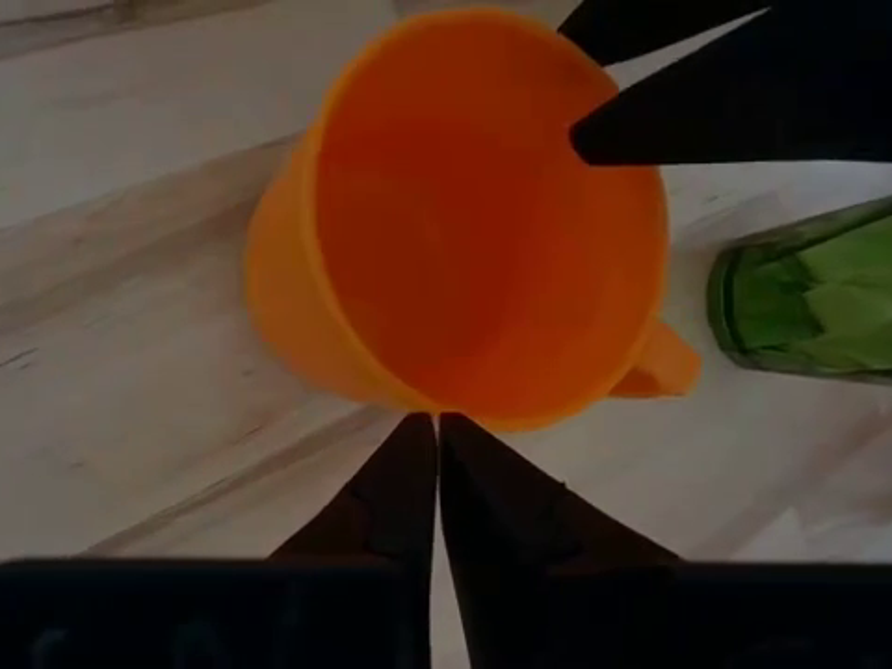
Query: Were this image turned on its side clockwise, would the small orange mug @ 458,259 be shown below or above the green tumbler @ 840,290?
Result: above
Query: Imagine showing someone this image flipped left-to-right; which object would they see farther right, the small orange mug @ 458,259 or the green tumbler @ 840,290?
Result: the small orange mug
